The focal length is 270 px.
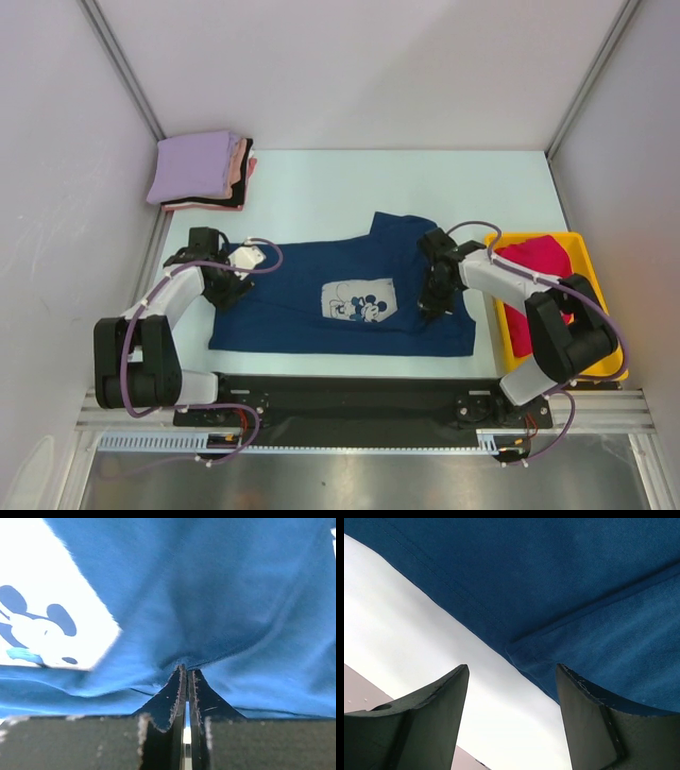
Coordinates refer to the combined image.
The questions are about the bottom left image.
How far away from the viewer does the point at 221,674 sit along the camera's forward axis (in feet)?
0.541

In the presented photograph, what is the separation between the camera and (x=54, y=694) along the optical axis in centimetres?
23.7

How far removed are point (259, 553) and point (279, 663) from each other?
6.3 cm

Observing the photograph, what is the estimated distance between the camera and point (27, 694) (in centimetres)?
24.2

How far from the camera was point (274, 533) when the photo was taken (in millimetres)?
106

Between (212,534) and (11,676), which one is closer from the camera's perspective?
(212,534)

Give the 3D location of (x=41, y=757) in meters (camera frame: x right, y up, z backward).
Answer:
(-0.016, -0.014, -0.034)

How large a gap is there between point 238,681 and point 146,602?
74mm

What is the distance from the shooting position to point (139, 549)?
0.428 feet

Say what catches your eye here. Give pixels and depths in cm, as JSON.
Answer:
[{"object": "navy t-shirt", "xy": [240, 583], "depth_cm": 12.5}]

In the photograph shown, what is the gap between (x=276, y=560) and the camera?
0.114 metres

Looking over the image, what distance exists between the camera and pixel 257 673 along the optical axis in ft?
0.502

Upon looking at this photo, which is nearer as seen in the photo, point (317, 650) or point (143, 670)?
point (317, 650)

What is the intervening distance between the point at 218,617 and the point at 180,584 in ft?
0.090

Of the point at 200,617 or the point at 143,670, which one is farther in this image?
the point at 143,670

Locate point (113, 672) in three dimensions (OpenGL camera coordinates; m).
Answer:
(-0.038, -0.020, -0.190)

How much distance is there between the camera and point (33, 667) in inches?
9.02

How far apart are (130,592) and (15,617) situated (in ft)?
0.319
